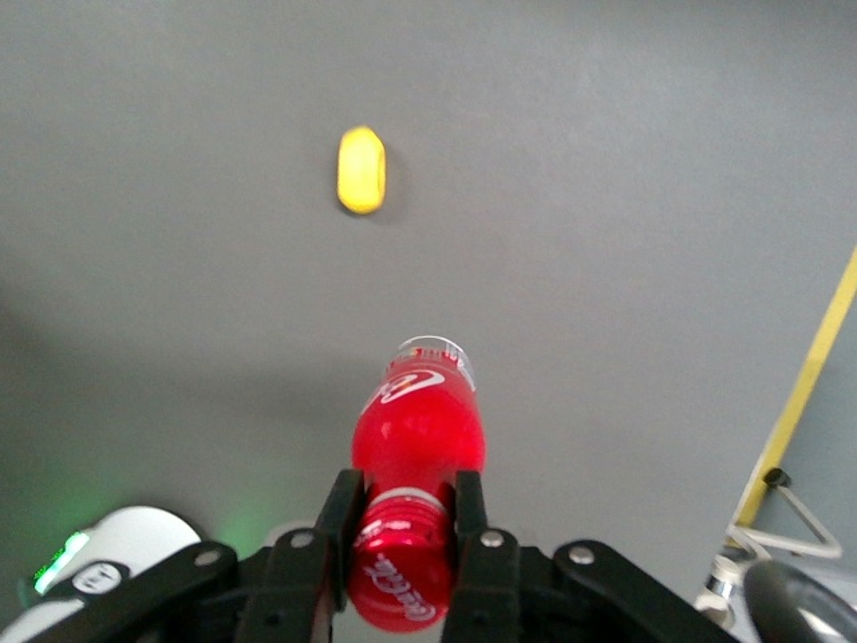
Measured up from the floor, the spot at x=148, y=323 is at 0.0 inches.
